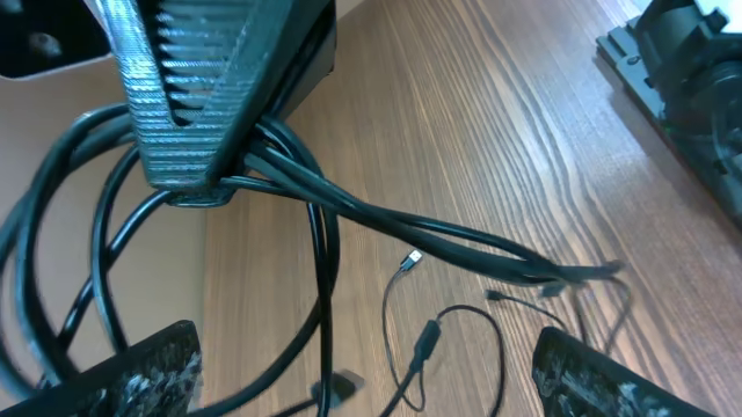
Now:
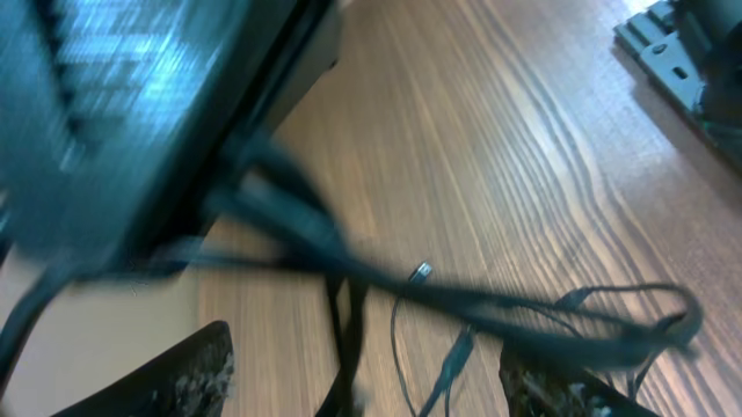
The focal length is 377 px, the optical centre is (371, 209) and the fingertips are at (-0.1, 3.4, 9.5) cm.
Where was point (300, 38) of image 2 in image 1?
[308, 56]
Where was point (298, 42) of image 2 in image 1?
[306, 58]
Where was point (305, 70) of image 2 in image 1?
[310, 76]
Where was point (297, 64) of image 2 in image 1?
[305, 72]
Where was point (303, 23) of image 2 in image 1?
[310, 45]
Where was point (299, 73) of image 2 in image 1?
[306, 79]
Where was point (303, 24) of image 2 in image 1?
[310, 46]
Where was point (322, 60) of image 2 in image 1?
[323, 69]
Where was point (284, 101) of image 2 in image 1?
[294, 99]
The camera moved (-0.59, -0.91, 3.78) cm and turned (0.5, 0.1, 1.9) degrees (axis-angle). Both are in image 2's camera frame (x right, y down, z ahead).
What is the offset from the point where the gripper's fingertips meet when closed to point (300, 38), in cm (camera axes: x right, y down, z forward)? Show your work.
In image 1: (308, 56)
Lens distortion: small
With the camera's turn undone = (308, 56) rotated by (-0.5, -0.1, -1.9) degrees = (303, 62)
Disparity in y = 62 − 38 = 24 px
Pixels from centre = 62 − 209 = -147 px
Depth = (focal length × move down − pixels from centre × move ahead) ÷ disparity = (377 × (-0.91) − (-147) × 3.78) ÷ 24 = (-343.07 − (-555.66)) ÷ 24 = 212.59 ÷ 24 = 8.9 cm
Right of the camera = (x − centre x) × depth ÷ focal length = (300 − 371) × 8.9 ÷ 377 = -1.7 cm
Down from the camera = (y − centre y) × depth ÷ focal length = (38 − 209) × 8.9 ÷ 377 = -4.0 cm
From the fingertips = (right, down, depth) − fingertips = (-1.7, -4.0, 8.9) − (-0.1, 3.4, 9.5) = (-1.6, -7.4, -0.6) cm
Between the fingers? no
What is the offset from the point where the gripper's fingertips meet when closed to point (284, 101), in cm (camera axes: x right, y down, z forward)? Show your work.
In image 1: (294, 99)
Lens distortion: small
With the camera's turn undone = (294, 99) rotated by (-0.5, -0.1, -1.9) degrees = (290, 105)
Disparity in x = 290 − 284 = 6 px, too small to triangulate
Estimated depth ≈ 8.0 cm
Right of the camera = (x − centre x) × depth ÷ focal length = (284 − 371) × 8.0 ÷ 377 = -1.8 cm
Down from the camera = (y − centre y) × depth ÷ focal length = (101 − 209) × 8.0 ÷ 377 = -2.3 cm
From the fingertips = (right, down, depth) − fingertips = (-1.8, -2.3, 8.0) − (-0.1, 3.4, 9.5) = (-1.7, -5.7, -1.5) cm
Between the fingers? no
